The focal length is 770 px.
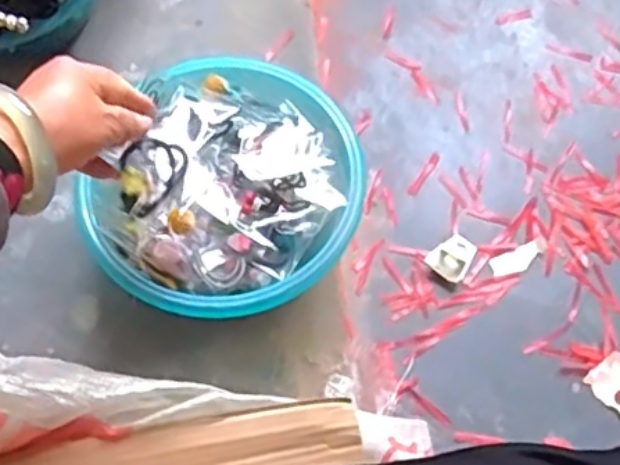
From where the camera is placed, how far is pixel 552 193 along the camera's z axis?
91.3 cm

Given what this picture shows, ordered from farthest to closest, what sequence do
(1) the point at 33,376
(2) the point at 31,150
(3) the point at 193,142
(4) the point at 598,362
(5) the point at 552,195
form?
(5) the point at 552,195 > (4) the point at 598,362 > (3) the point at 193,142 > (1) the point at 33,376 > (2) the point at 31,150

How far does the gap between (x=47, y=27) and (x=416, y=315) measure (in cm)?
47.1

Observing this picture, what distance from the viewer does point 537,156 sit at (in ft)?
3.061

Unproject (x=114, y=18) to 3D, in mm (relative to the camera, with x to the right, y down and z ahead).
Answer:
(-195, -212, 767)

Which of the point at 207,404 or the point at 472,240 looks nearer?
the point at 207,404

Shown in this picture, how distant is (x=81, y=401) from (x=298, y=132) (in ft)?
0.890

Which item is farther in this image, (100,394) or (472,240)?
(472,240)

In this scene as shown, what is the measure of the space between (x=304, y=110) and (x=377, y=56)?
0.371 meters

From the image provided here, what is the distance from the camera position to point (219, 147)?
1.993ft

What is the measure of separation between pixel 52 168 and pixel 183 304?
180 millimetres

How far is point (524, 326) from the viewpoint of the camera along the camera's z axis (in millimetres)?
839

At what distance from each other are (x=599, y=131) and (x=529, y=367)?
1.054ft

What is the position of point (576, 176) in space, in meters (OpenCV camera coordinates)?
(0.316, -0.066, 0.925)

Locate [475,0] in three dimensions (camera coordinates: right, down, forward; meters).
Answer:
(0.218, -0.306, 1.033)

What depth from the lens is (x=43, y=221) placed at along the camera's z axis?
67.1 cm

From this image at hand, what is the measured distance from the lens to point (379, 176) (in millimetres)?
913

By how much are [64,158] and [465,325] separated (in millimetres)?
527

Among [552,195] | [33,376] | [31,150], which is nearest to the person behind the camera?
[31,150]

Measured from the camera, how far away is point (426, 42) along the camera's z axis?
1002mm

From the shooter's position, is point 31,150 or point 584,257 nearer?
point 31,150

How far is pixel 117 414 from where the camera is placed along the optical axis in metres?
0.553

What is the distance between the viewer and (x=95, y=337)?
0.635 m
